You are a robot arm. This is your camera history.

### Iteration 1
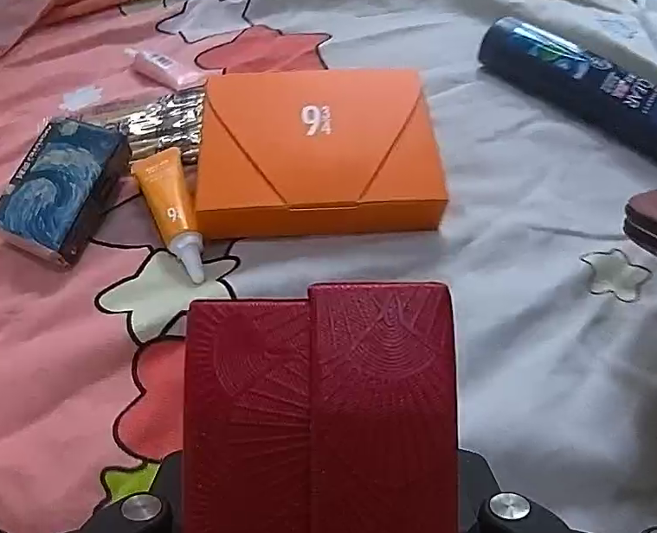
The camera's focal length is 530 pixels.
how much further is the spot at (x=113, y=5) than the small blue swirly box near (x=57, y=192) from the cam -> 15.9 cm.
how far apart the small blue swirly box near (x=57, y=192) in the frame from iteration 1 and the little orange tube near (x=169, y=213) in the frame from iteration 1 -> 5.3 cm.

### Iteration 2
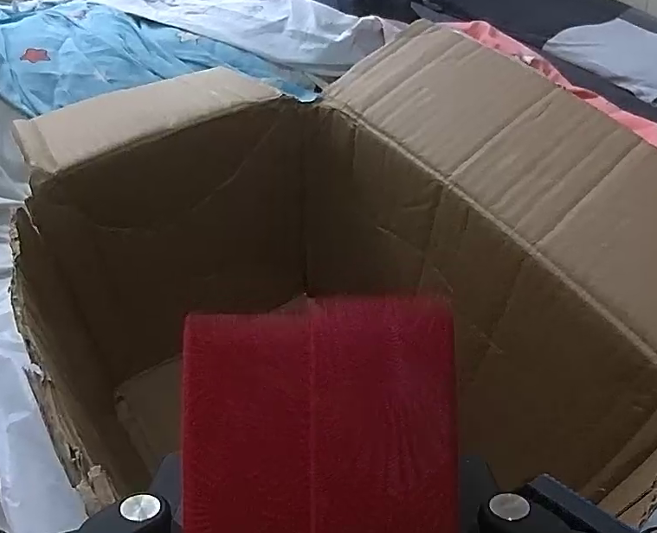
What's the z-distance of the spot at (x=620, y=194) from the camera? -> 18.8 cm.
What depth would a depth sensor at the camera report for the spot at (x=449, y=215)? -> 22.8 cm.
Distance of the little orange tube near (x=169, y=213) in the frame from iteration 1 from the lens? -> 21.3 cm.
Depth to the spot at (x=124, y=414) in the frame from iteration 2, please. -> 30.2 cm.
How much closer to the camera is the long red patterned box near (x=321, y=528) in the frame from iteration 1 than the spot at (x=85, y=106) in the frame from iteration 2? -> 20.9 cm.
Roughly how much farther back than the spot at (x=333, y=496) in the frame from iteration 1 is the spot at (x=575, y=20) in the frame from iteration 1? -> 25.3 cm.
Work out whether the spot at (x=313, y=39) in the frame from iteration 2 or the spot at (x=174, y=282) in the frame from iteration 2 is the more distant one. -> The spot at (x=313, y=39) in the frame from iteration 2.
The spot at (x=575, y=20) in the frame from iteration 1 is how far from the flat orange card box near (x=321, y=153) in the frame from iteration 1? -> 23.9 cm.
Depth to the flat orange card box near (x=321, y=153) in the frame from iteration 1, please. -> 21.0 cm.
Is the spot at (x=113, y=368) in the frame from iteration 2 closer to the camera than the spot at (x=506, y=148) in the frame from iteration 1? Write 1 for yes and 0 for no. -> 0
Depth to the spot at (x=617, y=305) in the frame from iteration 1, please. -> 19.0 cm.
